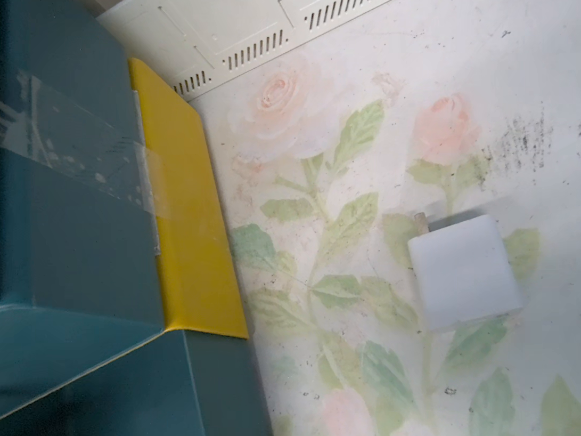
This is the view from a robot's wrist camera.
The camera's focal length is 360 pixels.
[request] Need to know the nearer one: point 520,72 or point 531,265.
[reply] point 531,265
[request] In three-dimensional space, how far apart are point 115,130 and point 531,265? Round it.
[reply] 25 centimeters
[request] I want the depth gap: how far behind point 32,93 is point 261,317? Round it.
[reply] 7 centimeters
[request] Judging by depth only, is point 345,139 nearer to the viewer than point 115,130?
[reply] no
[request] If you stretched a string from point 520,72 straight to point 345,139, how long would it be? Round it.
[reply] 12 centimeters
